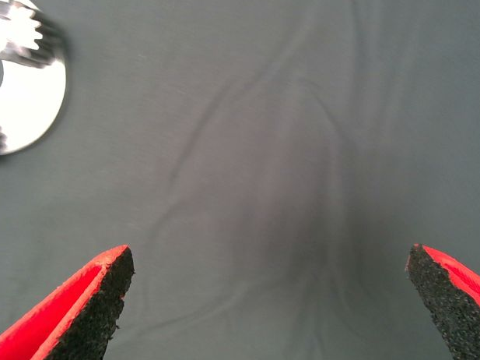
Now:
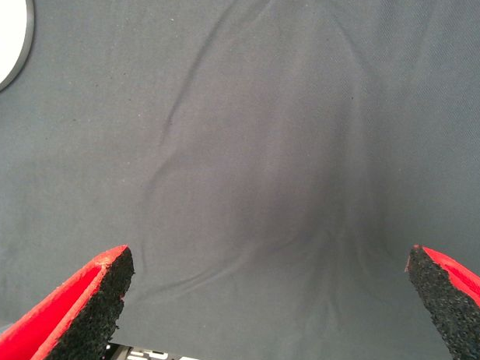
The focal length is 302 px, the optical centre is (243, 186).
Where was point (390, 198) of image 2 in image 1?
[366, 242]
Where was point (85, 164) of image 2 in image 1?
[98, 209]
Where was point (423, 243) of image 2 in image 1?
[397, 283]
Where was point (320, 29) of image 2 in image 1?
[302, 102]
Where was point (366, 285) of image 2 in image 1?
[349, 322]
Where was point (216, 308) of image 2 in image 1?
[211, 344]
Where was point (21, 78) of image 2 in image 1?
[50, 136]
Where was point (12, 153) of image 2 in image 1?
[34, 199]
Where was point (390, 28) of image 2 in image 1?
[359, 102]
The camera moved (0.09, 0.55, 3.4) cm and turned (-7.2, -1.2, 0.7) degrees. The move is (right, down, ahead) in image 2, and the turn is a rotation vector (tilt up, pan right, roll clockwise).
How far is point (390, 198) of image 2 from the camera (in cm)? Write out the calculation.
Match in image 1: (366, 242)
Lens distortion: small
Without the rotation = (366, 242) rotated by (7.2, 1.2, -0.7) degrees = (372, 202)
Disparity in x = 372 − 390 = -18 px
Pixels from centre = 372 − 243 = 129 px
Depth = (focal length × move right − pixels from centre × move ahead) ÷ disparity = (302 × 0.09 − 129 × 3.4) ÷ (-18) = (27.18 − 438.6) ÷ (-18) = -411.42 ÷ (-18) = 22.9 cm
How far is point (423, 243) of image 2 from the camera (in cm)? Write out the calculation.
Match in image 1: (397, 283)
Lens distortion: small
Without the rotation = (397, 283) rotated by (7.2, 1.2, -0.7) degrees = (401, 241)
Disparity in x = 401 − 423 = -22 px
Pixels from centre = 401 − 243 = 158 px
Depth = (focal length × move right − pixels from centre × move ahead) ÷ disparity = (302 × 0.09 − 158 × 3.4) ÷ (-22) = (27.18 − 537.2) ÷ (-22) = -510.02 ÷ (-22) = 23.2 cm
